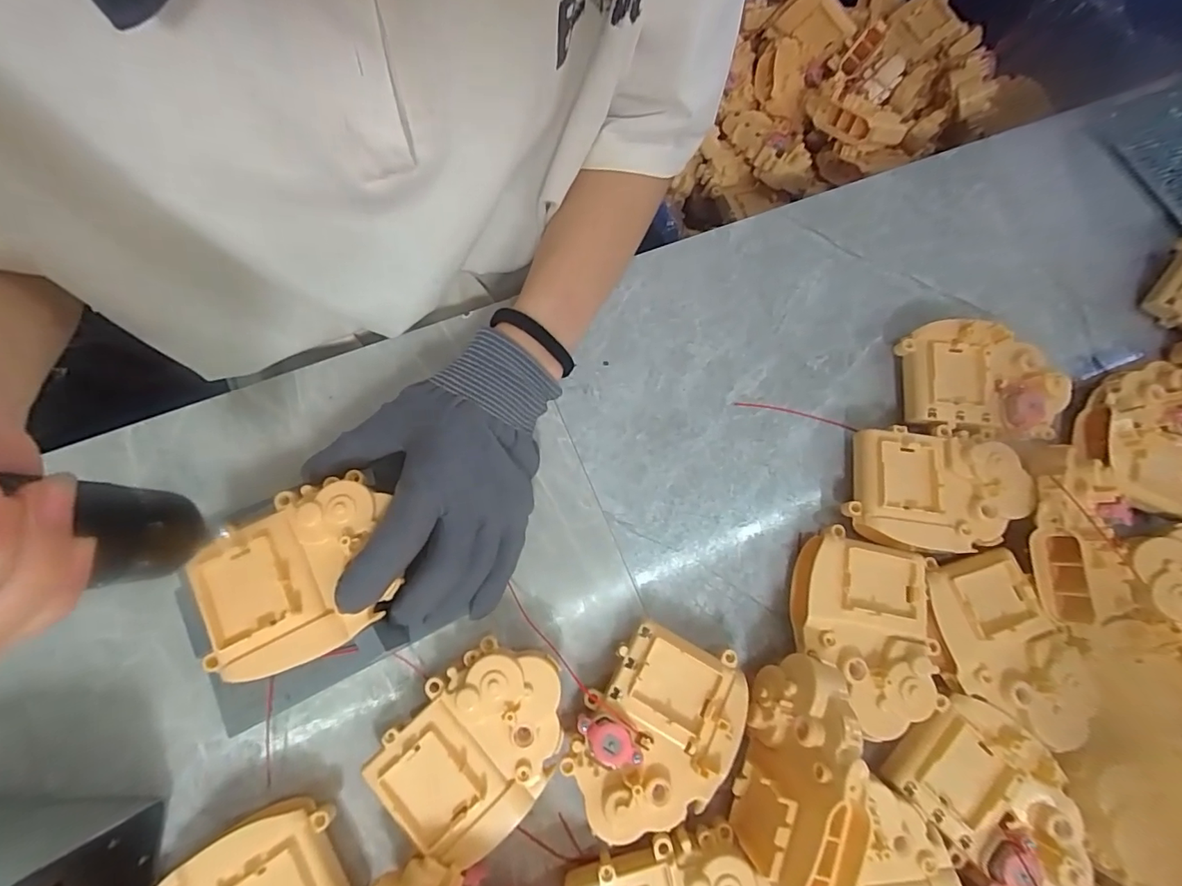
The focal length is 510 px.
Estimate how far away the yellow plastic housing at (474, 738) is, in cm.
25.3
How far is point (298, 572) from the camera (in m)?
0.223
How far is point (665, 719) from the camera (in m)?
0.242
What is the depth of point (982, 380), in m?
0.306
